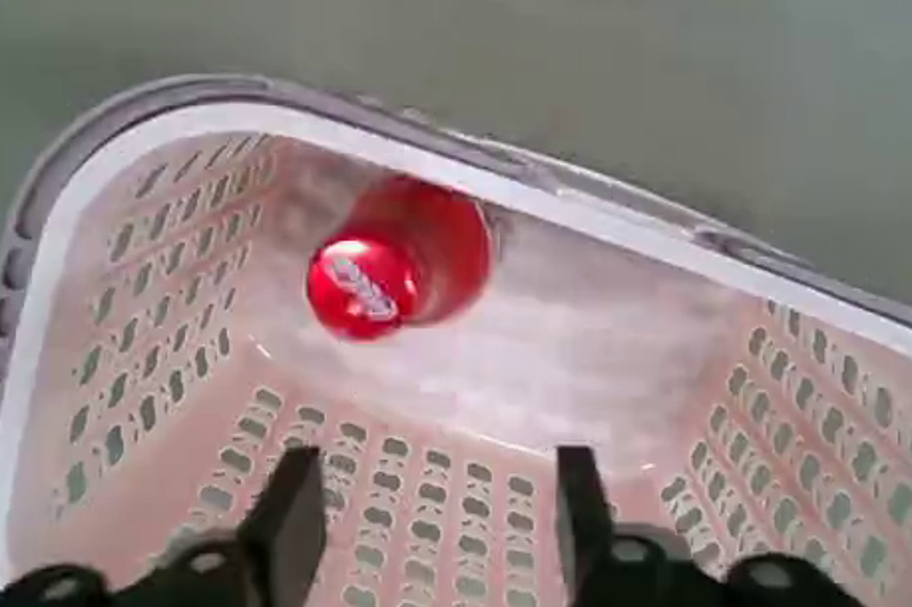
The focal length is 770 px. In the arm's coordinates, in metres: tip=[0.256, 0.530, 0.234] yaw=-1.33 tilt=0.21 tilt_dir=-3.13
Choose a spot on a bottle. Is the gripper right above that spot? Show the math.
Bottle: pixel (407, 261)
Where the gripper would land: (484, 216)
Offset right in the picture ≈ -0.021 m
Offset up in the picture ≈ 0.006 m (as if seen from straight overhead; perspective puts the point's pixel below the landing spot)
Picture right, in the arm's axes = (cos(yaw), sin(yaw)) = (cos(-1.33), sin(-1.33)) = (0.238, -0.971)
Picture up, in the arm's axes = (-sin(yaw), cos(yaw)) = (0.971, 0.238)
Move = offset right × picture right + offset up × picture up = -0.021 × (0.238, -0.971) + 0.006 × (0.971, 0.238) = (0.001, 0.022) m
Goal = tip + move = (0.256, 0.530) + (0.001, 0.022) = (0.257, 0.552) m
Length of the move = √(0.001² + 0.022²) = 0.022 m
Lined up (within 0.02 m)? 0.022 ≥ 0.02, so no
